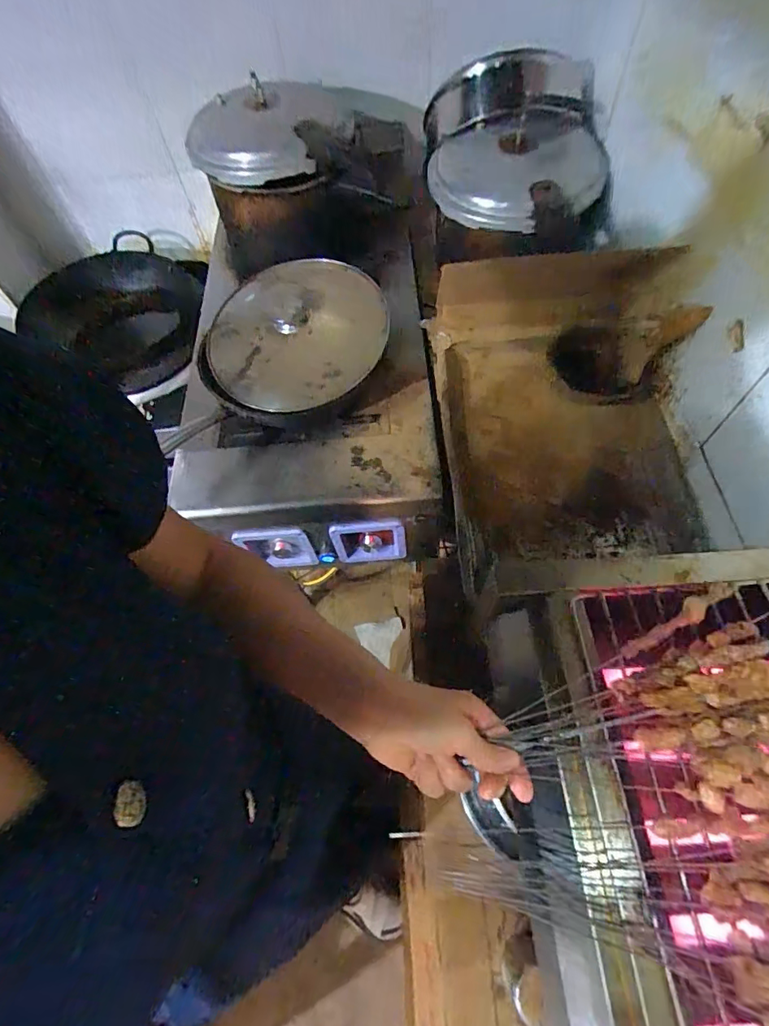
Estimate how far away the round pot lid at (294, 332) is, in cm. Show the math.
Edge pixels: (200, 343), (387, 342)
True span: about 29.3 cm
Span in pixels = sqrt((387 - 200)^2 + (343 - 342)^2) = 187 px
Focal length: about 470 px
Depth = focal length * true span / span in pixels = 470 * 29.3 / 187 = 73.6 cm
